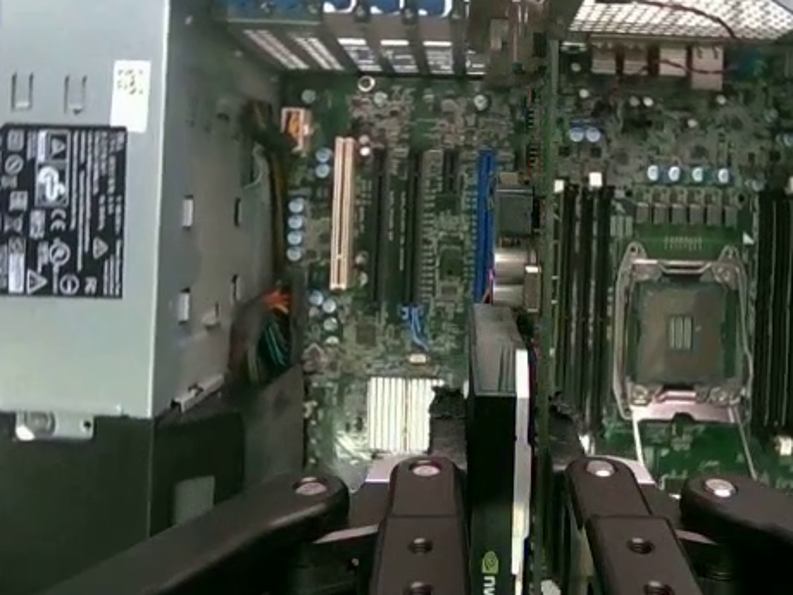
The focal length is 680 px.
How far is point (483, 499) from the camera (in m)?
0.125
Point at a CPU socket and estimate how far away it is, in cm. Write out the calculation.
Position in the image: (681, 345)
Edges: (680, 261), (680, 414)
Size in the image = 414 - 261 = 153 px
Real size: about 8.7 cm
Depth = focal length * real size / size in the image = 680 * 8.7 / 153 = 38.7 cm
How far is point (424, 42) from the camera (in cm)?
32.2
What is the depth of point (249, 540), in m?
0.085
